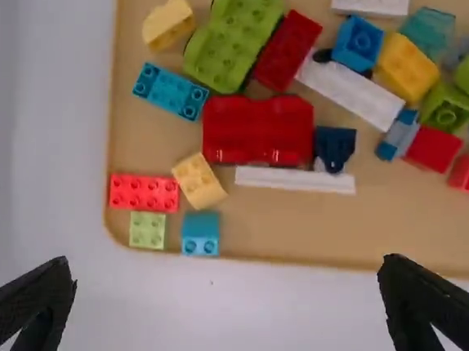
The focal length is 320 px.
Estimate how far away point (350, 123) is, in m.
0.294
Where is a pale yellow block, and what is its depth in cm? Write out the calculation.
Position in the image: (167, 22)
Opposite edges: (144, 41), (191, 8)
Apparent span = √((191 − 144)² + (41 − 8)²) = 57 px
True span ≈ 4.8 cm
Depth = focal length × true span / apparent span = 320 × 4.8 / 57 = 26.9 cm
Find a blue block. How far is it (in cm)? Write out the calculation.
Position in the image: (358, 42)
Opposite edges: (337, 34), (378, 54)
Apparent span = √((378 − 337)² + (54 − 34)²) = 46 px
True span ≈ 3.8 cm
Depth = focal length × true span / apparent span = 320 × 3.8 / 46 = 26.4 cm
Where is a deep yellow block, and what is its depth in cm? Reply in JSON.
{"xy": [407, 67], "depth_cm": 27.0}
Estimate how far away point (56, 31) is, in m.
0.305
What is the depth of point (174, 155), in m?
0.304
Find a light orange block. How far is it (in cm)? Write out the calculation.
Position in the image: (198, 180)
Opposite edges: (183, 159), (212, 205)
Apparent span = √((212 − 183)² + (205 − 159)²) = 54 px
True span ≈ 5.0 cm
Depth = focal length × true span / apparent span = 320 × 5.0 / 54 = 29.6 cm
